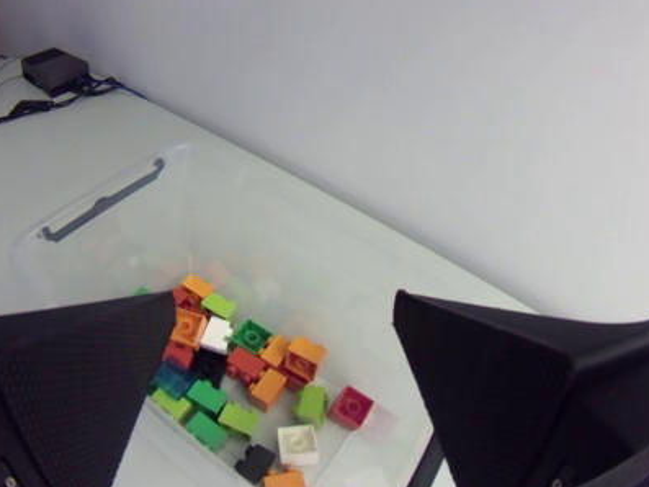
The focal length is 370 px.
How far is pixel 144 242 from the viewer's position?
0.304 meters

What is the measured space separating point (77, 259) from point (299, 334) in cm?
20.6

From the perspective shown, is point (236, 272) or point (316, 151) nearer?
point (236, 272)

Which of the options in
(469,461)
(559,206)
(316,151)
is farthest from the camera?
(316,151)

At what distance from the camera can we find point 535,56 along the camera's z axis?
1.052ft

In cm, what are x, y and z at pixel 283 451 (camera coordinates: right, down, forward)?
(-3.1, 18.0, 28.3)

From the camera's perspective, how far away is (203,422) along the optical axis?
275mm

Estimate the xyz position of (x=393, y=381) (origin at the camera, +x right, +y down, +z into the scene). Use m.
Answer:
(0.063, 0.124, 0.314)

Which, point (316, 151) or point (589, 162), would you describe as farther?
point (316, 151)

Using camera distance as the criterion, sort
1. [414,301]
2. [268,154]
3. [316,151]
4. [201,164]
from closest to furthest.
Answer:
[414,301] < [201,164] < [316,151] < [268,154]

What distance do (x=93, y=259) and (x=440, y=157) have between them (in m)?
0.411

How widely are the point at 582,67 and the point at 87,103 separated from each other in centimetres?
87.7

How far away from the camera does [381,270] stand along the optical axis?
26.3 cm

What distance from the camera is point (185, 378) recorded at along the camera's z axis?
29.5cm

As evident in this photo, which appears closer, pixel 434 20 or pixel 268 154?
pixel 434 20

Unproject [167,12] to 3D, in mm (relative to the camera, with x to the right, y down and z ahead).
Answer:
(-281, -419, 538)

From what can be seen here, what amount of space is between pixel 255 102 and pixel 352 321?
16.33 inches

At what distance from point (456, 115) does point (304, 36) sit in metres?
0.230

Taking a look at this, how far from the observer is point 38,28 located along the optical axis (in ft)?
2.691

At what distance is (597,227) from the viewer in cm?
38.4

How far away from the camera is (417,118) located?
0.443m

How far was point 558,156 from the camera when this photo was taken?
1.214 feet

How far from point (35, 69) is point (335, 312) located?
2.995 feet
